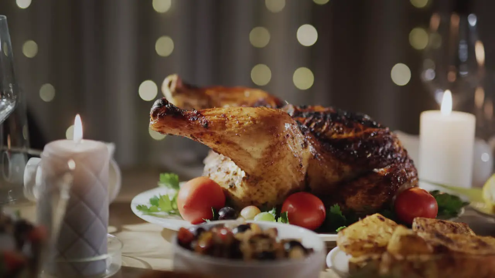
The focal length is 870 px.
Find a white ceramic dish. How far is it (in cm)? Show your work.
Location: (180, 222)
Edges: (133, 209), (462, 209)
Size in the image = 462 − 133 = 329 px
Physical size ≈ 34.4 cm
Distance = focal length × physical size ÷ size in the image = 870 × 34.4 ÷ 329 = 91.0 cm
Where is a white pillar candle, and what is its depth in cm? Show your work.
Location: (79, 204)
Edges: (76, 116), (81, 275)
Size in the image = √((81 − 76)² + (275 − 116)²) = 159 px
Physical size ≈ 13.8 cm
Distance = focal length × physical size ÷ size in the image = 870 × 13.8 ÷ 159 = 75.5 cm
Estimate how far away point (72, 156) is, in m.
0.743
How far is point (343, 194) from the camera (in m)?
0.942
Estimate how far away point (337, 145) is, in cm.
97.6
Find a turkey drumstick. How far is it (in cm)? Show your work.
Location: (245, 146)
Edges: (154, 103), (304, 177)
Size in the image = √((304 − 154)² + (177 − 103)²) = 167 px
Physical size ≈ 17.3 cm
Distance = focal length × physical size ÷ size in the image = 870 × 17.3 ÷ 167 = 90.1 cm
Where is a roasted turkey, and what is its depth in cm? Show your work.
Location: (286, 148)
Edges: (152, 110), (415, 183)
Size in the image = √((415 − 152)² + (183 − 110)²) = 273 px
Physical size ≈ 29.7 cm
Distance = focal length × physical size ÷ size in the image = 870 × 29.7 ÷ 273 = 94.6 cm
